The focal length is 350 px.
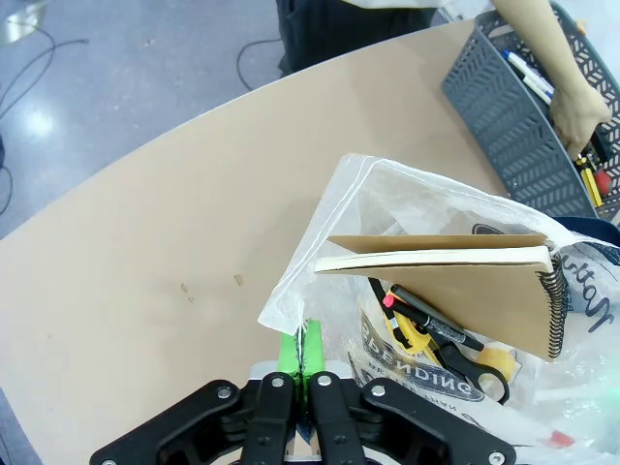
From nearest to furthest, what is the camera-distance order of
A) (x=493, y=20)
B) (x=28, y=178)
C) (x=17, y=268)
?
(x=493, y=20) < (x=17, y=268) < (x=28, y=178)

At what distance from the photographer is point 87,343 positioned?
328mm

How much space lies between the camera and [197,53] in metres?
1.41

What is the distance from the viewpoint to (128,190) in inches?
14.25

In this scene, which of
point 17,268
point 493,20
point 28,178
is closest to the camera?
point 493,20

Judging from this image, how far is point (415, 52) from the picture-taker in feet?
1.40

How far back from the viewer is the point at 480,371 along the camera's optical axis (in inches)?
10.66

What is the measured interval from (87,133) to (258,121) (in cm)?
134.6

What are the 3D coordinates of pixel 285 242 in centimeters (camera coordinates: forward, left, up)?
(36.9, 1.8, -0.3)

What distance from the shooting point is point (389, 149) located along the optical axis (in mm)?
397

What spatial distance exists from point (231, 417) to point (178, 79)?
158.3cm

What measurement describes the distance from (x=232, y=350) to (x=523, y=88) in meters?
0.38

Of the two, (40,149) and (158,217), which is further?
(40,149)

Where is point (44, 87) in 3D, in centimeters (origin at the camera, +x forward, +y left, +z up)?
(134.6, 134.0, 79.0)

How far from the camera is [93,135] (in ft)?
4.33

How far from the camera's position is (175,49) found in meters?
1.41

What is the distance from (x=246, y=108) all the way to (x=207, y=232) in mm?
152

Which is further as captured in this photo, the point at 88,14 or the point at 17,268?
the point at 88,14

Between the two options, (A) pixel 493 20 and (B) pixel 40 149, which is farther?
(B) pixel 40 149

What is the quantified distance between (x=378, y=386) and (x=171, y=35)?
1798 mm

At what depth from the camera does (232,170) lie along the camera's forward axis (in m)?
0.38

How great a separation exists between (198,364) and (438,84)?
0.45m

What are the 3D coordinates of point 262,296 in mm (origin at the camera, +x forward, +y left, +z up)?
(357, 41, -59)
